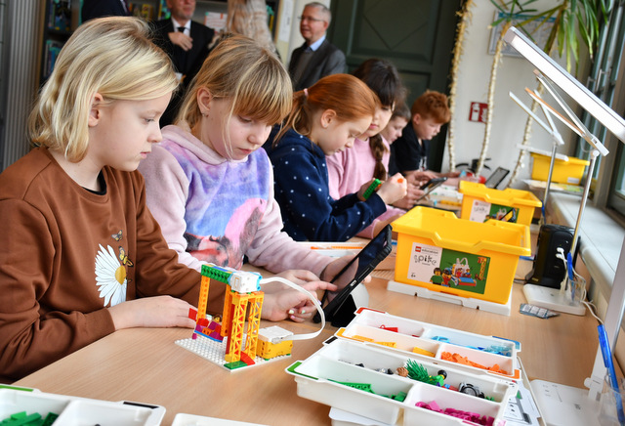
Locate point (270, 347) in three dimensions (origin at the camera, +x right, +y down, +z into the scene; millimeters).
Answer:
(-66, 209, 952)

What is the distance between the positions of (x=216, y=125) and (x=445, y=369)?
0.84m

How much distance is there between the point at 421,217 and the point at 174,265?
0.83 metres

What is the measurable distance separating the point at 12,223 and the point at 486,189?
81.2 inches

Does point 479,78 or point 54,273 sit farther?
point 479,78

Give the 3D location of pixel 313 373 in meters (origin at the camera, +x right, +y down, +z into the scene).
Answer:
(0.00, 0.23, 0.87)

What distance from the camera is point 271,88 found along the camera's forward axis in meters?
1.44

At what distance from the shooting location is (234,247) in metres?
1.59

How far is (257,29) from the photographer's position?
317 cm

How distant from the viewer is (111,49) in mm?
1082

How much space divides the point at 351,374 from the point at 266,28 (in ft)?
8.82

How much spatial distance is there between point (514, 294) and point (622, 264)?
2.23ft

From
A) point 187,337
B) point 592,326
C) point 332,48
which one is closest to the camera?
point 187,337

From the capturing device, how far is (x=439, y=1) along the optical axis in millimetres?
4805

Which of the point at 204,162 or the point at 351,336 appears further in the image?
the point at 204,162

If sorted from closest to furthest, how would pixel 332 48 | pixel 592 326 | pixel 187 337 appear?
pixel 187 337, pixel 592 326, pixel 332 48

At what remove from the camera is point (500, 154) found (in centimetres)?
481

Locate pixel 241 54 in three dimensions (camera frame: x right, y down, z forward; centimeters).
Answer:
(-17, -38, 146)

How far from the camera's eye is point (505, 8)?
460 cm

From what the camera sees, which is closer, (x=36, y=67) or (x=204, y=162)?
(x=204, y=162)

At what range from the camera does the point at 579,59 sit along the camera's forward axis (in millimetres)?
4578

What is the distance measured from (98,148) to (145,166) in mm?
296

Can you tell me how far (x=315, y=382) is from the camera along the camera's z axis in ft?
2.63
